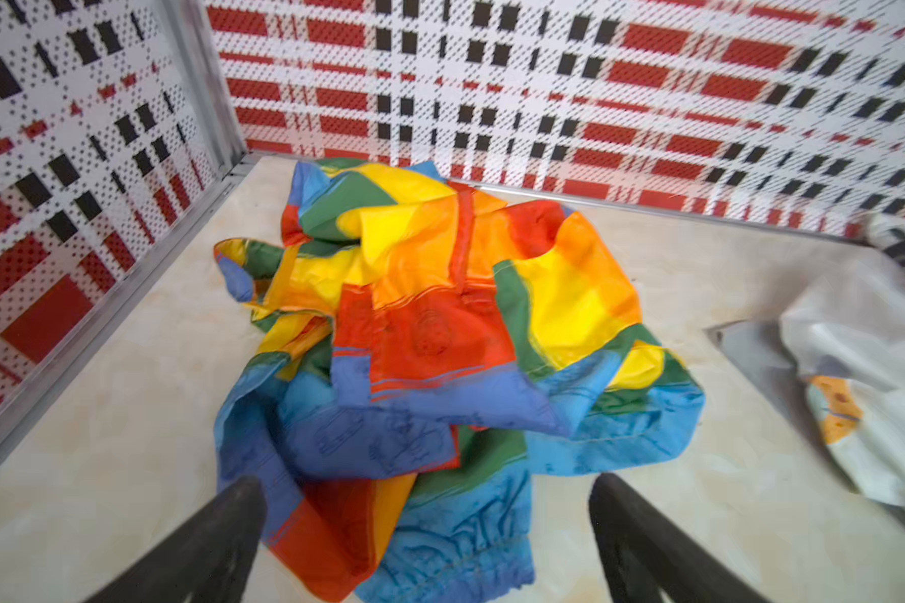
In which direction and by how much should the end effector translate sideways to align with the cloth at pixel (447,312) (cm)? Right 1.5 cm
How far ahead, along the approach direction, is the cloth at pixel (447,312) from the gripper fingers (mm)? Around 114 mm
